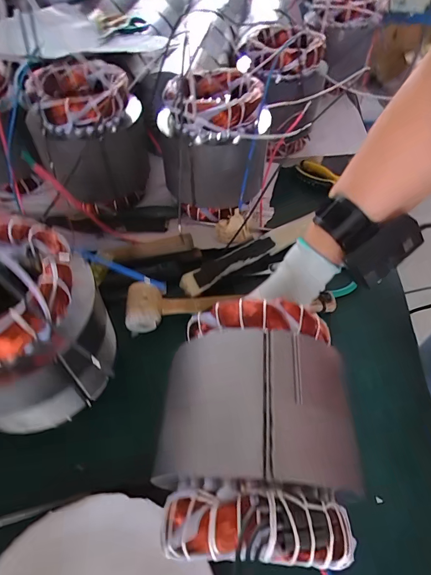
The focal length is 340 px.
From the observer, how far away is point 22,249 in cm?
30.4

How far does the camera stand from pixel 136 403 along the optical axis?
0.40m

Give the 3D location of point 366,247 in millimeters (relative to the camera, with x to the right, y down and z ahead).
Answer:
(137, -36, 310)

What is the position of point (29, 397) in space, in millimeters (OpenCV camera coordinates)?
(-152, 90, 279)

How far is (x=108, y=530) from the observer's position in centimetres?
30.1

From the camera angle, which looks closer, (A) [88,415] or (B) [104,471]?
(B) [104,471]

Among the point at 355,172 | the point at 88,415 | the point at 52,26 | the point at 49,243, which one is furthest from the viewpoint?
the point at 52,26

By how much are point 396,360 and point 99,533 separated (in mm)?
399

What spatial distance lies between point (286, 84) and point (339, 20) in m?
0.32

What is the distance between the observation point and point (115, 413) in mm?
384

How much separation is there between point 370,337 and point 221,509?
338 millimetres

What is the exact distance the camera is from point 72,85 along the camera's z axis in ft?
1.66

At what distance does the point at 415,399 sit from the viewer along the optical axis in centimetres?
43.1

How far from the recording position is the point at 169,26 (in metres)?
0.88

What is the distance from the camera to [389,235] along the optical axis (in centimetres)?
30.1

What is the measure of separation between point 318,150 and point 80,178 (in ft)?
1.80

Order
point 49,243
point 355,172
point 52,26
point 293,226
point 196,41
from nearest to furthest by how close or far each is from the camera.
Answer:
point 49,243
point 355,172
point 293,226
point 52,26
point 196,41

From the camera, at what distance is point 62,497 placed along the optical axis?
1.045 ft

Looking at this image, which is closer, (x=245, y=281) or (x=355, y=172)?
(x=355, y=172)

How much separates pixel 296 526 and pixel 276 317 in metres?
0.14

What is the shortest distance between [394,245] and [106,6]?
1065 mm

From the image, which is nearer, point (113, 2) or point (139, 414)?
point (139, 414)

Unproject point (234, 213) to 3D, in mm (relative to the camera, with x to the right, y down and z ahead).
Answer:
(29, -111, 511)
